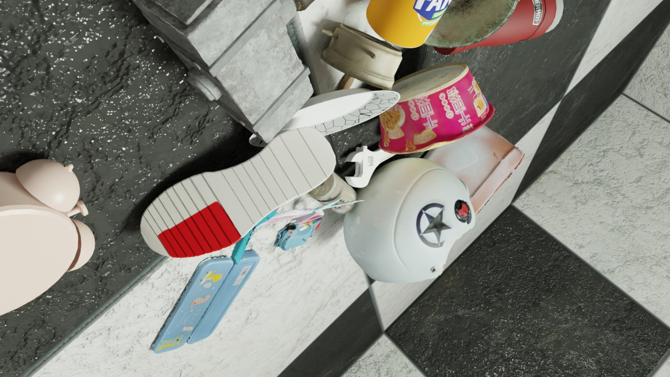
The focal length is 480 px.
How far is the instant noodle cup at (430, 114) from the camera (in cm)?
71.6
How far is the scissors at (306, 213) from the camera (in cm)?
75.5
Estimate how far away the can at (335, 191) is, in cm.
80.6
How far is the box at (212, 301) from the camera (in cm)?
79.0
